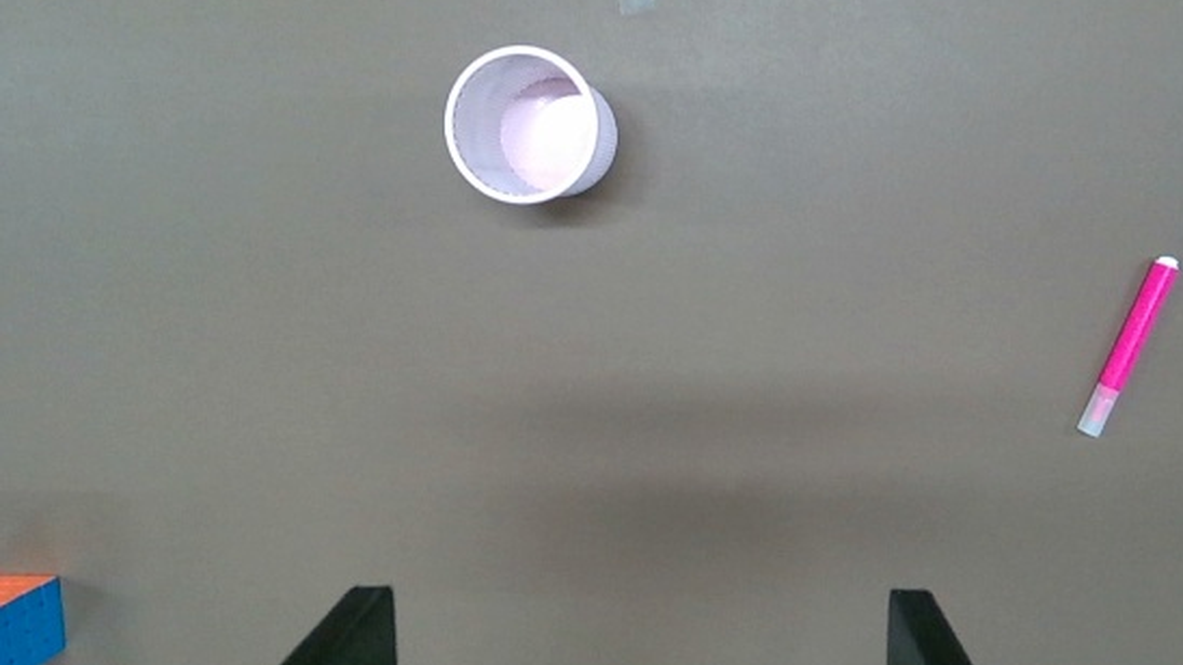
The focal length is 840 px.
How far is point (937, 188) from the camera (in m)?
0.56
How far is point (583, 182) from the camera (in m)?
0.54
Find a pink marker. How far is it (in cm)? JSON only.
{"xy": [1162, 270], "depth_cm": 55.8}
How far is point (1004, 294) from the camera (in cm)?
57.4
